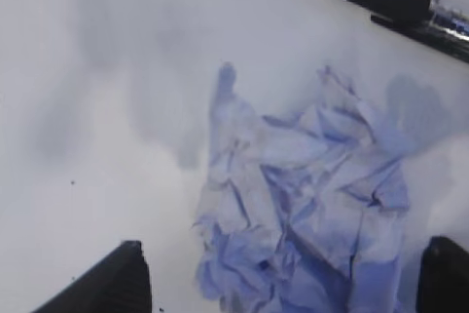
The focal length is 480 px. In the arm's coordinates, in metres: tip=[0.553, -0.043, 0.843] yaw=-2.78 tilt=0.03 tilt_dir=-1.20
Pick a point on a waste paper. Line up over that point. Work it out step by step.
Waste paper: pixel (305, 249)
Where the gripper would land: (281, 251)
Gap right in the image ≈ 0.006 m
Gap up in the image ≈ -0.004 m
Image right, in the arm's axes = (cos(yaw), sin(yaw)) = (cos(-2.78), sin(-2.78)) = (-0.935, -0.354)
Image up, in the arm's axes = (-sin(yaw), cos(yaw)) = (0.354, -0.935)
Move = gap right × image right + gap up × image up = 0.006 × (-0.935, -0.354) + (-0.004) × (0.354, -0.935) = (-0.007, 0.002) m
Goal = tip + move = (0.553, -0.043) + (-0.007, 0.002) = (0.546, -0.041) m
Distance to move = √((-0.007)² + 0.002²) = 0.007 m
Lined up to begin with (within 0.02 m)? 0.007 < 0.02, so yes
